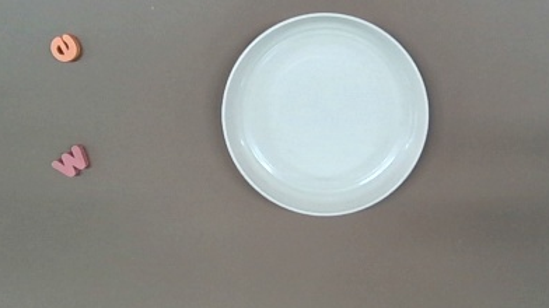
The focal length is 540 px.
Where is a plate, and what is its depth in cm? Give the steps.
Location: (327, 98)
Edge pixels: (221, 114), (427, 114)
Size in the image = 427 - 221 = 206 px
Actual size: about 19.8 cm
Depth = focal length * actual size / size in the image = 540 * 19.8 / 206 = 51.9 cm
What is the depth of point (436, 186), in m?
0.559
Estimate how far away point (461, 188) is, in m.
0.559
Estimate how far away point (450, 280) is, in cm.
58.2
